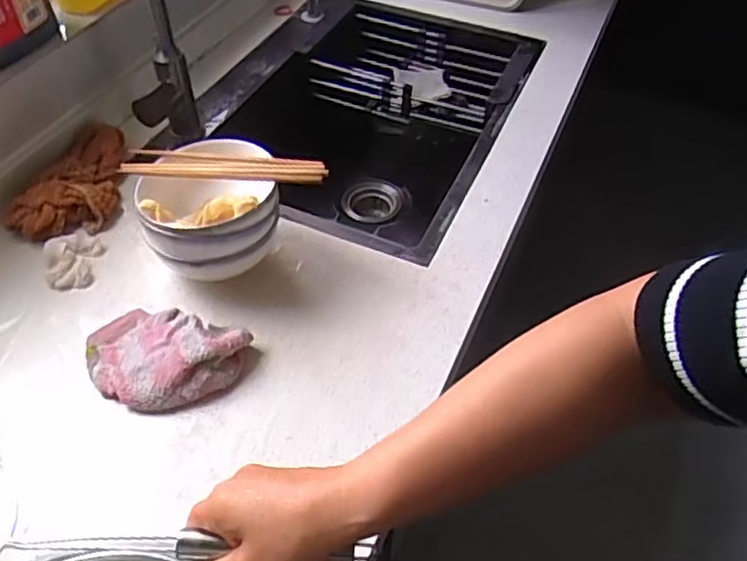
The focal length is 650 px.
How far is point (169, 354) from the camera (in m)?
0.65
